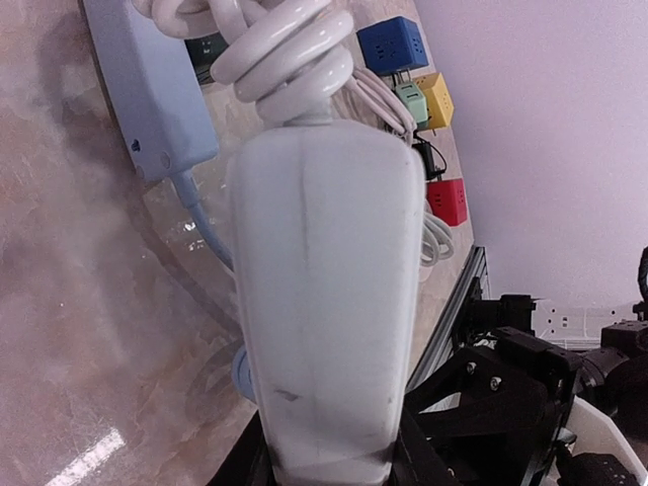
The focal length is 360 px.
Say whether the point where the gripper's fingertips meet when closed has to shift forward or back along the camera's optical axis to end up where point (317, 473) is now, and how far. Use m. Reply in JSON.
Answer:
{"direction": "back", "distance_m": 0.020}

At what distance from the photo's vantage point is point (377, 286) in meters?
0.060

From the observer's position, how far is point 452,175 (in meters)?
0.628

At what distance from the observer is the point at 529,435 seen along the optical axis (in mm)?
141

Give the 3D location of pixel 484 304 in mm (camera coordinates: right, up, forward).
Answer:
(301, -114, 624)

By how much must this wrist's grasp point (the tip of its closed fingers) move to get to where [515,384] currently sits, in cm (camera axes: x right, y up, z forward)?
(9.1, -1.7, 5.3)

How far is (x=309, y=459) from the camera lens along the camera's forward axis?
72 mm

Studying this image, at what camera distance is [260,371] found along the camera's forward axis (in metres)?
0.066

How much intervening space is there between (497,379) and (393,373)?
0.126m

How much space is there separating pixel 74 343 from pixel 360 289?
156 millimetres

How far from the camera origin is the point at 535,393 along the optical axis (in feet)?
0.447

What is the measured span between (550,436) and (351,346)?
158mm

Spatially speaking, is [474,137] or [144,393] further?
[474,137]

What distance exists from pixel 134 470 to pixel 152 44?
0.220 metres

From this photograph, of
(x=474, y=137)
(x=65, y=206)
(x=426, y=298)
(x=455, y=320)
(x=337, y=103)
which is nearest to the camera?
(x=65, y=206)

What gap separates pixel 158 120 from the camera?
0.467 ft

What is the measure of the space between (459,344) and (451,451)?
0.462 m

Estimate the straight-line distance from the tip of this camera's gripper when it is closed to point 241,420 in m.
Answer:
0.155

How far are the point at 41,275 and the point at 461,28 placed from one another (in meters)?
0.779

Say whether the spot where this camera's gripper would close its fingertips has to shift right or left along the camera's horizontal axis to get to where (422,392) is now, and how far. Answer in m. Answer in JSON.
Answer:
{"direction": "right", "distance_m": 0.050}

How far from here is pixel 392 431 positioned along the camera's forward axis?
0.071 meters

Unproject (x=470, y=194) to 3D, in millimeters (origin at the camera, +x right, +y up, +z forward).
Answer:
(327, 110, 756)

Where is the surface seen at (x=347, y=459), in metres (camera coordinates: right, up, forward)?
(0.005, -0.049, 0.072)

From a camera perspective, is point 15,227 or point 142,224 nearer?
point 15,227

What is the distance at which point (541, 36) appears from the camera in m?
0.529

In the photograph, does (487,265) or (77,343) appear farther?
(487,265)

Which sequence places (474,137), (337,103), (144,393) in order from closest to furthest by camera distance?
(144,393) → (337,103) → (474,137)
